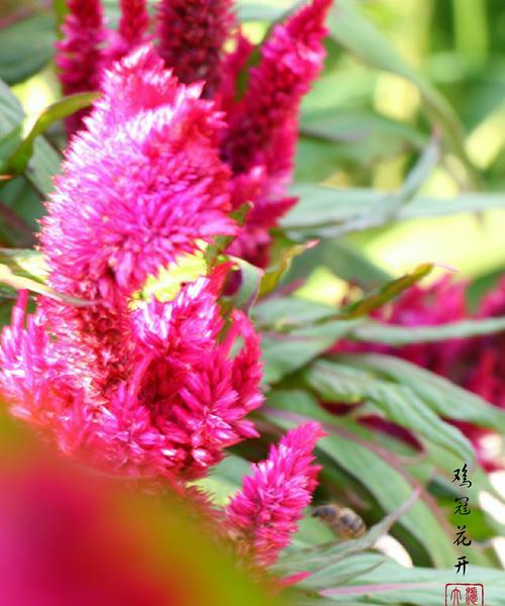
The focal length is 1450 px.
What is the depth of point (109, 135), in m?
0.249
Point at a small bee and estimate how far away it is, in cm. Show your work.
Pixel: (340, 520)
Edges: (314, 508), (365, 531)
Size in pixels = sqrt((365 - 314)**2 + (531 - 508)**2) = 56 px
Actual size ~ 1.3 cm
Depth = focal length * actual size / size in pixels = 1450 * 1.3 / 56 = 33.7 cm
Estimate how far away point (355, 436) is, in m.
0.403
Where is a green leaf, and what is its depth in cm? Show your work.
Pixel: (369, 469)
Edges: (276, 390), (453, 549)
Size in pixels = sqrt((453 - 276)**2 + (549 - 390)**2) = 238 px
Actual size ~ 6.5 cm
Depth = focal length * actual size / size in pixels = 1450 * 6.5 / 238 = 39.6 cm
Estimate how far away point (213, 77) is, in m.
0.352
